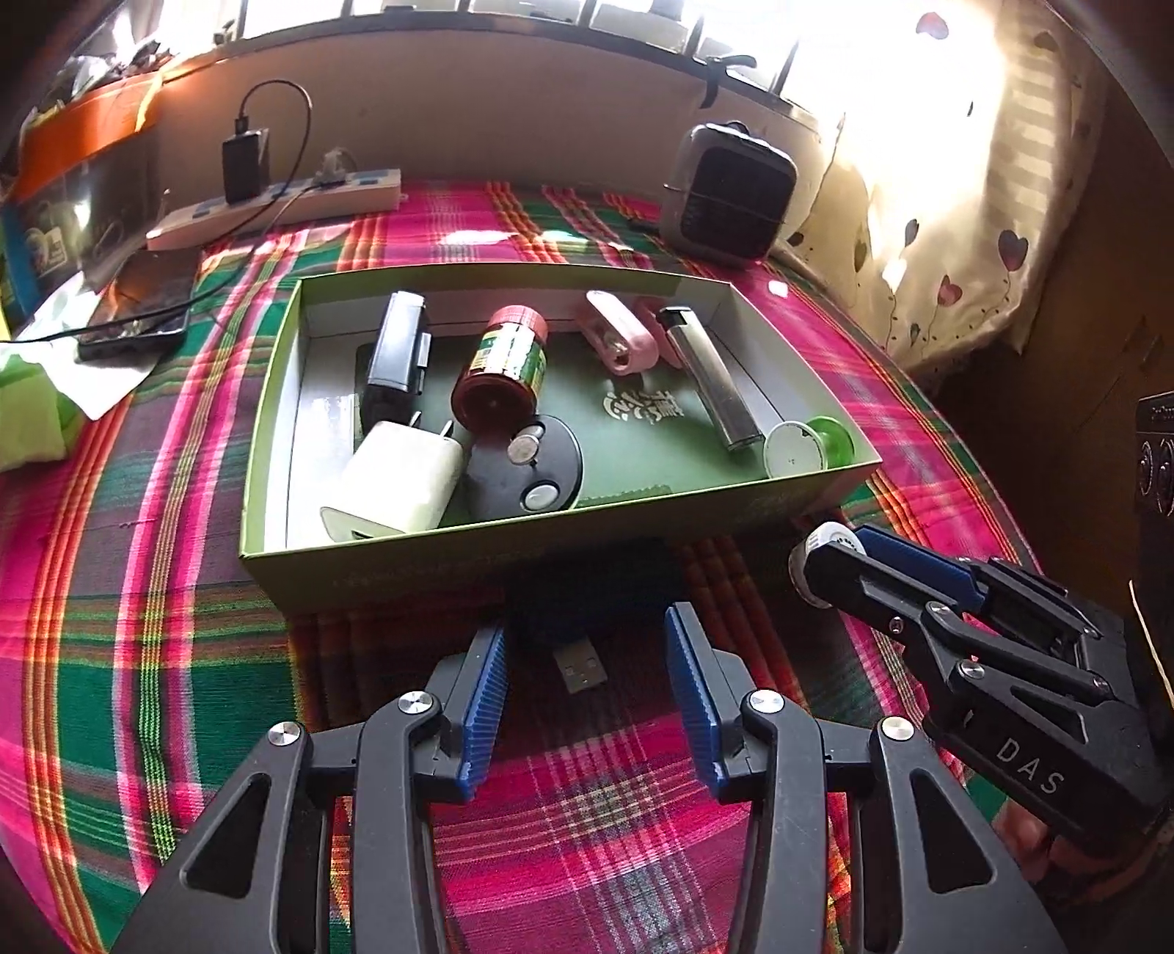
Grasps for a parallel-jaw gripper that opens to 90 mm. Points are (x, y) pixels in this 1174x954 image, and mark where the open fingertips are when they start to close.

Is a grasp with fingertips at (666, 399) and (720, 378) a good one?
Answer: Yes

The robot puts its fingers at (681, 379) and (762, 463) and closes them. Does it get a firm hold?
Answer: No

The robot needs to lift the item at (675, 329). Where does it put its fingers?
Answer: [[675, 430], [756, 409]]

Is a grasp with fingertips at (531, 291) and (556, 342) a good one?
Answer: Yes

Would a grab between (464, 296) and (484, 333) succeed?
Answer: Yes

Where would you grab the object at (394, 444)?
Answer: [[607, 496], [692, 667]]

